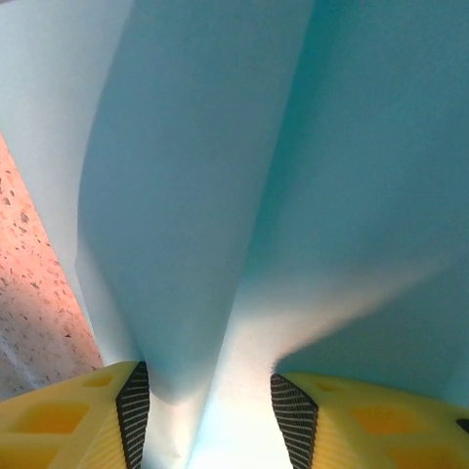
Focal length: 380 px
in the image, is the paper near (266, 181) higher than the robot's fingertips Yes.
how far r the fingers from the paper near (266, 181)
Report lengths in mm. Approximately 52 millimeters.
